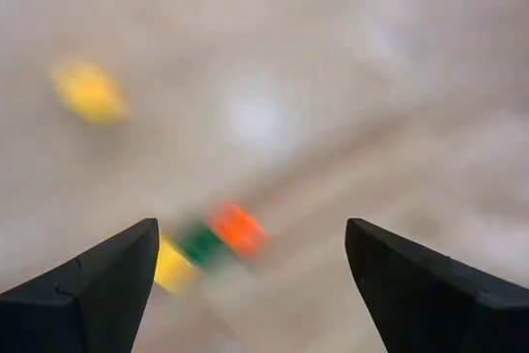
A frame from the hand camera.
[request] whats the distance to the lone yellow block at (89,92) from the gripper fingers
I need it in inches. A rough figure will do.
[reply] 8 inches
